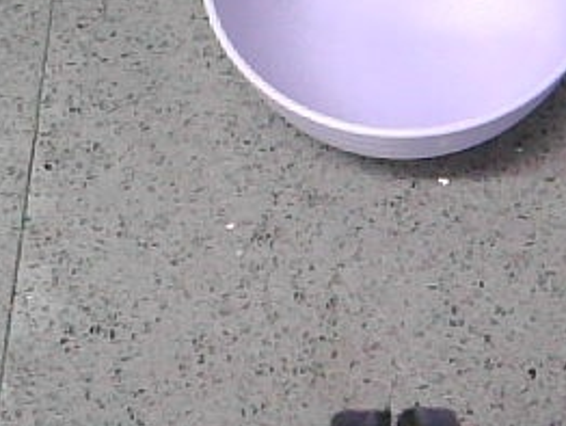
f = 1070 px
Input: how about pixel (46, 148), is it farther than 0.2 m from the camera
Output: Yep
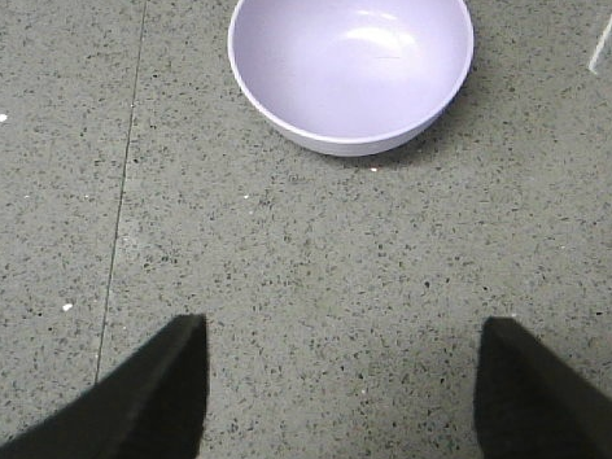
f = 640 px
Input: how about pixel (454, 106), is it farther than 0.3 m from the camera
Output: Yep
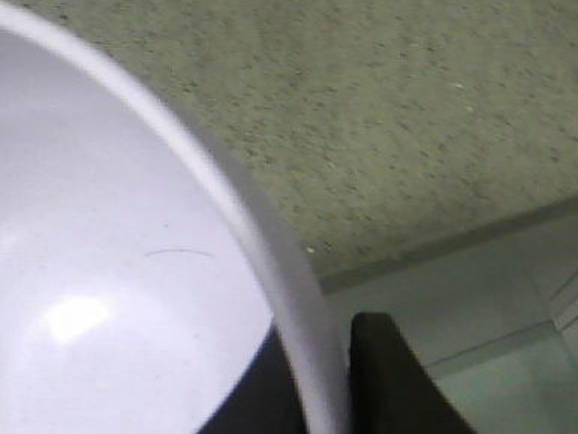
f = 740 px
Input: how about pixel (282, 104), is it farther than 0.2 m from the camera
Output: Yep
